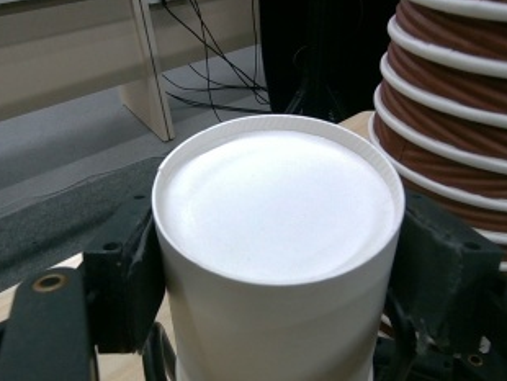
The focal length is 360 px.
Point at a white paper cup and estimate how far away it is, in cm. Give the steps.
Position in the image: (277, 201)
Endpoints: (162, 247), (394, 247)
Size in pixels = 394 − 162 = 232 px
True size ≈ 4.9 cm
Depth = focal length × true size / size in pixels = 360 × 4.9 / 232 = 7.6 cm
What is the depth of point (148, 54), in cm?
138.9
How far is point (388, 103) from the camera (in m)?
0.134
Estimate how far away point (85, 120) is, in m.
1.840
